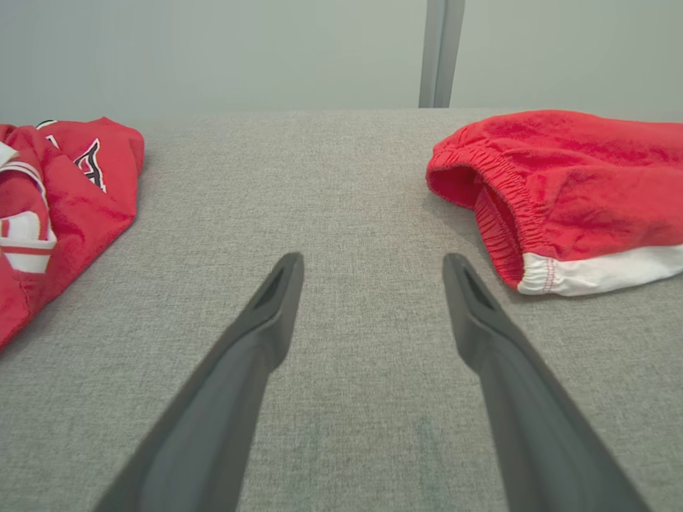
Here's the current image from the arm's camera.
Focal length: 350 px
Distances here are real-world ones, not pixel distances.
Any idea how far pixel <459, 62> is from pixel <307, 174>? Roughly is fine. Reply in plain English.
Just about 565 millimetres.

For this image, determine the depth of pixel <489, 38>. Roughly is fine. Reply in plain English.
It's about 635 millimetres away.

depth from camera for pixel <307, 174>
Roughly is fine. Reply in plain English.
About 287 millimetres from the camera.

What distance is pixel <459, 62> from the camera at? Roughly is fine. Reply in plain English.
667 millimetres or so.

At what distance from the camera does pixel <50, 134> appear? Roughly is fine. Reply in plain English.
Roughly 287 millimetres from the viewpoint.

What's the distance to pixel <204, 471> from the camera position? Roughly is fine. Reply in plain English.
I'd estimate 60 millimetres.

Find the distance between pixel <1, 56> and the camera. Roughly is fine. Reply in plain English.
637 millimetres from the camera.

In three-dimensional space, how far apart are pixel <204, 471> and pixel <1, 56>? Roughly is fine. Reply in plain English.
About 940 millimetres.

